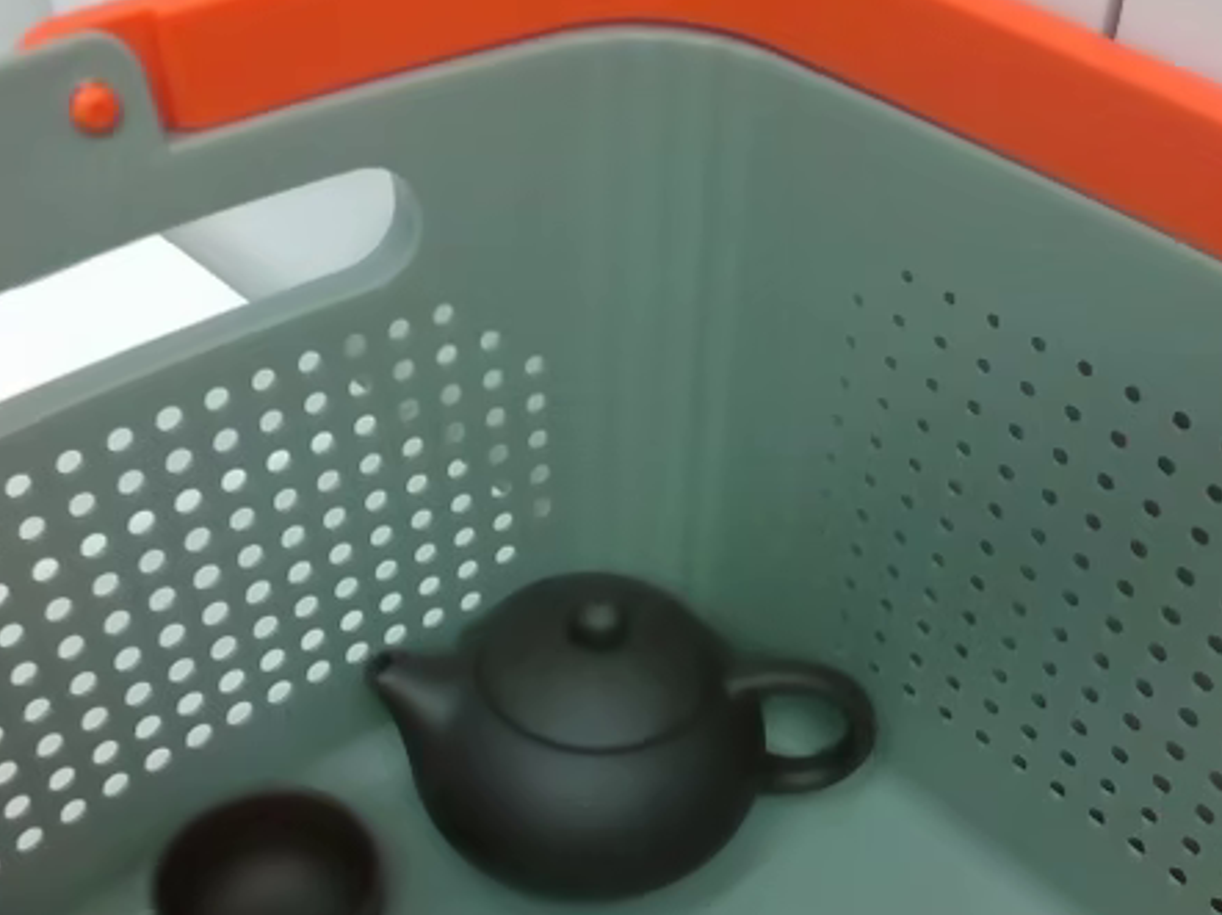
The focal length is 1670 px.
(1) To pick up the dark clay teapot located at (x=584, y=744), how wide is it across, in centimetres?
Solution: 8.6 centimetres
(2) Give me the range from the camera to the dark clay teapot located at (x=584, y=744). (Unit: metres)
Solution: 0.369 metres
